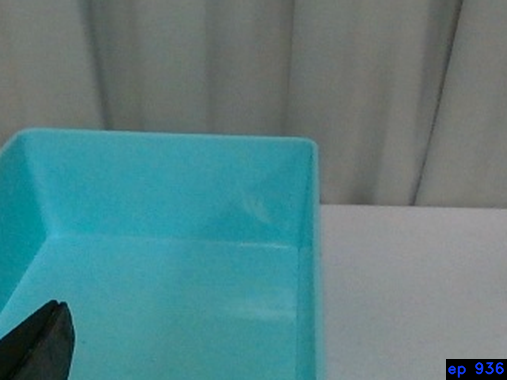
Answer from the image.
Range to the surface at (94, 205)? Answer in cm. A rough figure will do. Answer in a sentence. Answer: From the look of it, the surface at (94, 205) is 52 cm from the camera.
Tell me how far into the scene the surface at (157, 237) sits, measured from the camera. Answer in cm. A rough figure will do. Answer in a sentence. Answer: The range from the camera to the surface at (157, 237) is 53 cm.
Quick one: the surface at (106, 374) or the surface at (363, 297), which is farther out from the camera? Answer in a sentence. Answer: Measured from the camera, the farther of the surface at (363, 297) and the surface at (106, 374) is the surface at (363, 297).
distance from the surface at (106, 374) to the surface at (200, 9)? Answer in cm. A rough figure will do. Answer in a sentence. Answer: The surface at (106, 374) and the surface at (200, 9) are 27 cm apart.
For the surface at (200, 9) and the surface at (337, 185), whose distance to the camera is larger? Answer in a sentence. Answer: Between the surface at (337, 185) and the surface at (200, 9), the one that lies farther from the camera is the surface at (337, 185).
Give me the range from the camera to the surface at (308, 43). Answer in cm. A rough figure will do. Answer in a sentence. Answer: From the viewpoint of this photo, the surface at (308, 43) is 49 cm away.
